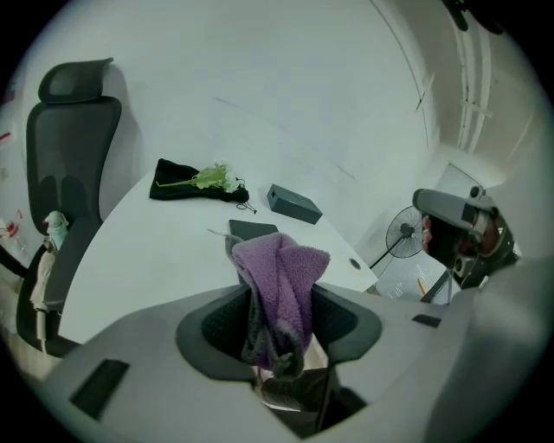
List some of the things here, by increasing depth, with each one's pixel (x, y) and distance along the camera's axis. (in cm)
- black cloth bag: [166, 171]; 37.3 cm
- white artificial flower: [231, 184]; 42.2 cm
- dark gray box: [283, 201]; 51.7 cm

